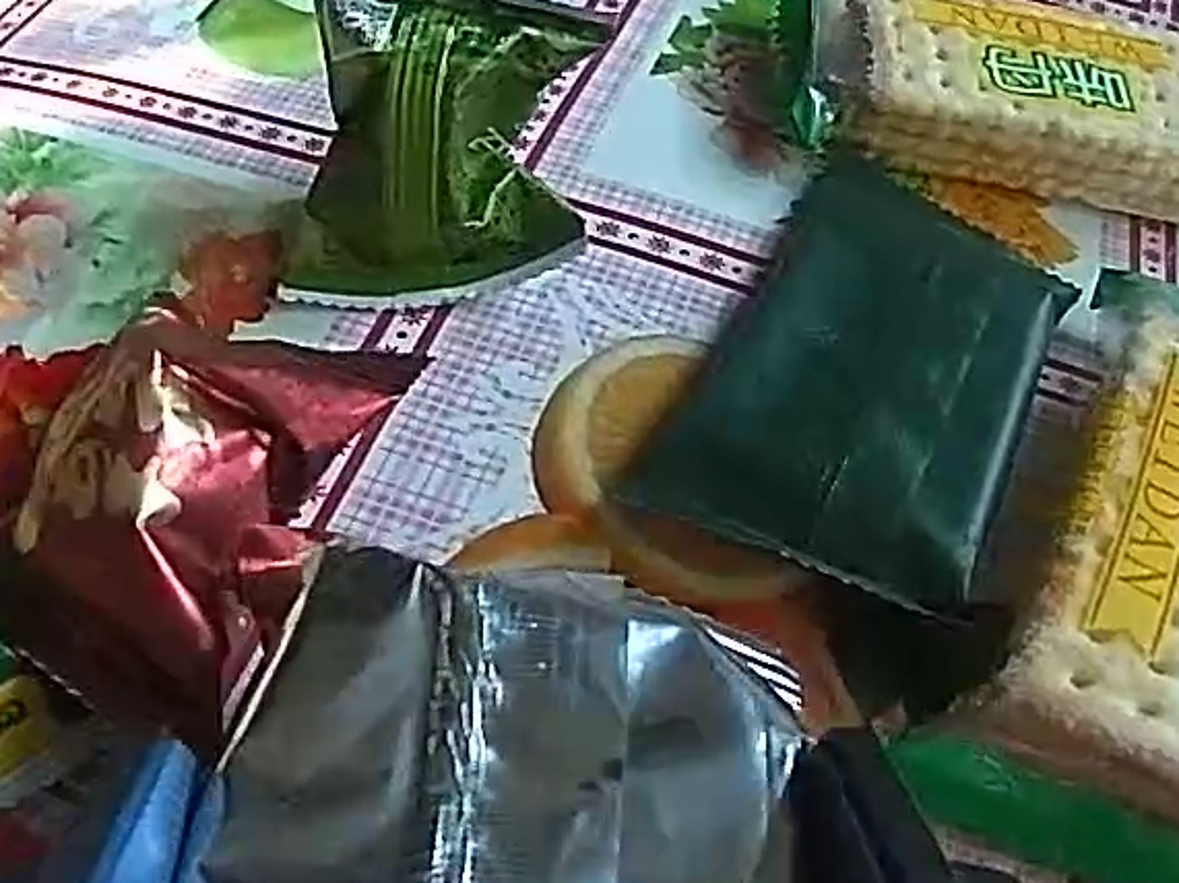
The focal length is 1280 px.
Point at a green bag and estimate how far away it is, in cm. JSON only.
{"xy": [849, 430], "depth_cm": 18.0}
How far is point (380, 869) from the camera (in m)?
0.102
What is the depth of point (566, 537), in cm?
17.9
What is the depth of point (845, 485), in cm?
17.5
